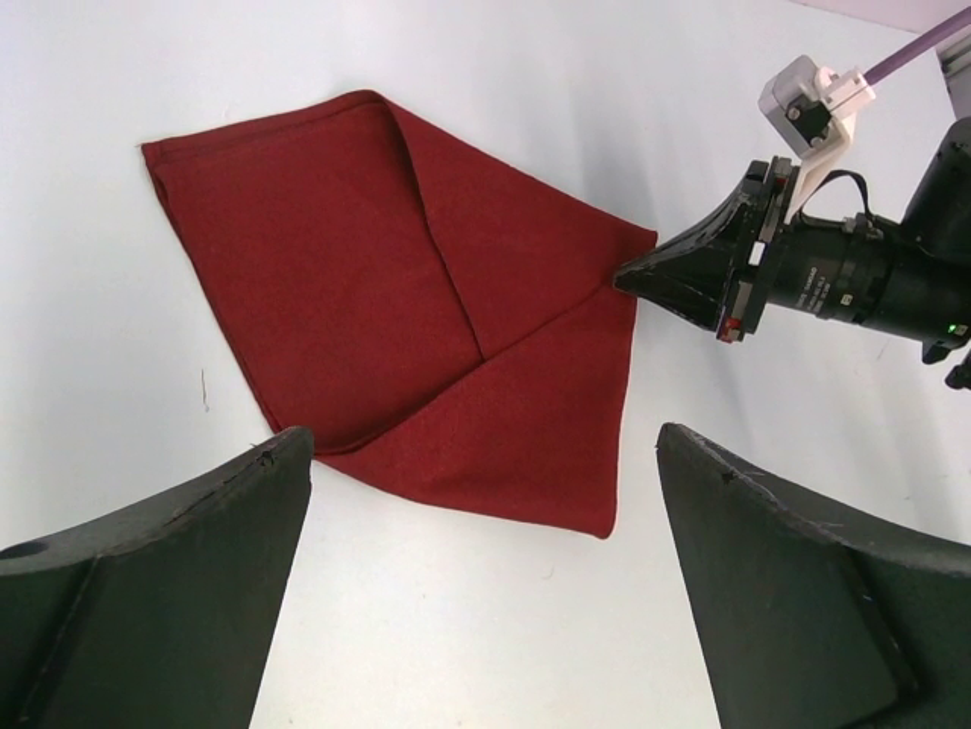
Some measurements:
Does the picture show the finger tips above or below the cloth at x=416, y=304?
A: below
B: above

A

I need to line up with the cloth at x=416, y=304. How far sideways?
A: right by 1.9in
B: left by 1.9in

B

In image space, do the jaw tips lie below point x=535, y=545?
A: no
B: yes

A

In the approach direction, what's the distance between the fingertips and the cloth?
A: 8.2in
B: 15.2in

A

